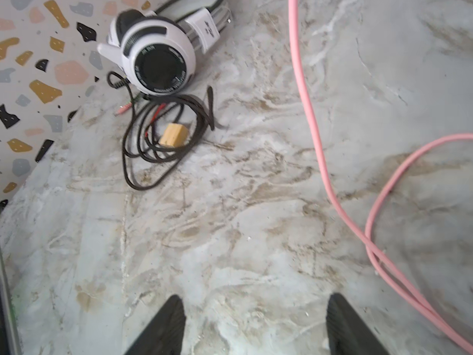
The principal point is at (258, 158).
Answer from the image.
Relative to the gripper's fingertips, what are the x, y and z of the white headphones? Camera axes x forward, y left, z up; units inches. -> (9.0, 5.0, 7.4)
